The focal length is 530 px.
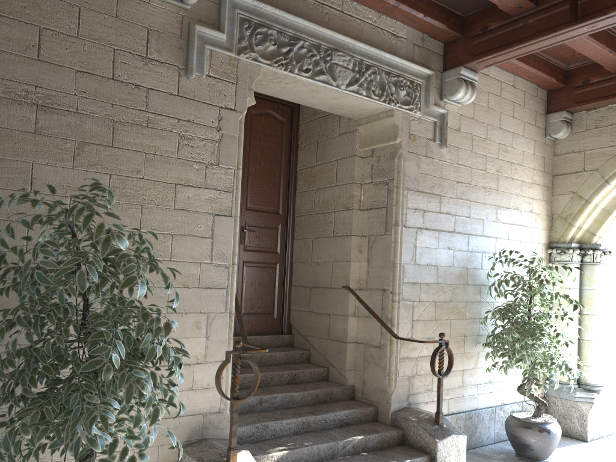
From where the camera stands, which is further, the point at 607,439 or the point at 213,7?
the point at 607,439

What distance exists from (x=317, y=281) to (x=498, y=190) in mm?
1734

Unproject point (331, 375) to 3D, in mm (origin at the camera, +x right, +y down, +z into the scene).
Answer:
(187, 938, 4193)

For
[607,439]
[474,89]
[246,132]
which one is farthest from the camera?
[607,439]

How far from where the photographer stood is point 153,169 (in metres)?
2.74

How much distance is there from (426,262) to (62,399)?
9.30ft

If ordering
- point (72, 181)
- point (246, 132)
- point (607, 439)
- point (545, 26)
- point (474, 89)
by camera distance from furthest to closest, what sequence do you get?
point (607, 439), point (246, 132), point (474, 89), point (545, 26), point (72, 181)

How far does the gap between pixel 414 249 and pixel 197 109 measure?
6.13ft

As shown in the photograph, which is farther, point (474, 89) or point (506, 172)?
point (506, 172)

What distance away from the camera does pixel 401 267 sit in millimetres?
3820

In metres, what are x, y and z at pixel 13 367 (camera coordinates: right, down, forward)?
(-0.95, 0.36, 1.72)

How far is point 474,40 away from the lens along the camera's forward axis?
3.88 m

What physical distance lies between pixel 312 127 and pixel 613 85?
2.58 meters

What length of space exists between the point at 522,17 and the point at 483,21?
308 mm

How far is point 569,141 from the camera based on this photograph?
16.2 feet

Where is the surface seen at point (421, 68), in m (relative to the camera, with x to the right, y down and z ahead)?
(0.83, -1.37, 3.89)

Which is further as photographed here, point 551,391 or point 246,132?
point 551,391

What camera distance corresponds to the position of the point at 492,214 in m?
4.48

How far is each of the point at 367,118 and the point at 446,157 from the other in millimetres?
685

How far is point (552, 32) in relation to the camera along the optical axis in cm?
339

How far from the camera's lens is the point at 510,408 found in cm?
459

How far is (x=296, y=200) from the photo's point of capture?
468cm

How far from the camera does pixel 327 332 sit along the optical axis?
4224 millimetres
